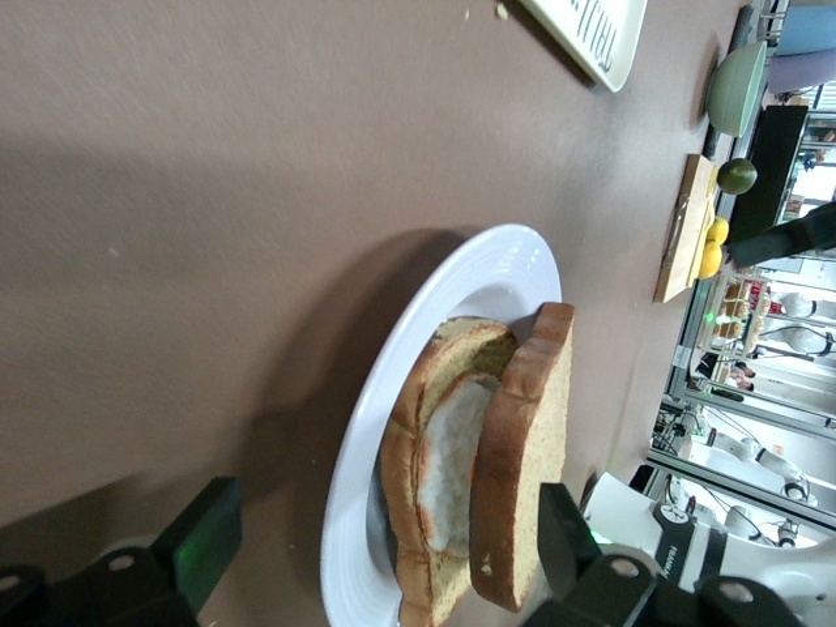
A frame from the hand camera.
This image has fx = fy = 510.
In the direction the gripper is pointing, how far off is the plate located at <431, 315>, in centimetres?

About 4 cm.

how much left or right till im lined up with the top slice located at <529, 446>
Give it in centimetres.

Right: 6 cm.

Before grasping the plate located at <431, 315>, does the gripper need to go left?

No.

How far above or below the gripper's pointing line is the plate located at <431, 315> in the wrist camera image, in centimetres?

Up: 6 cm.

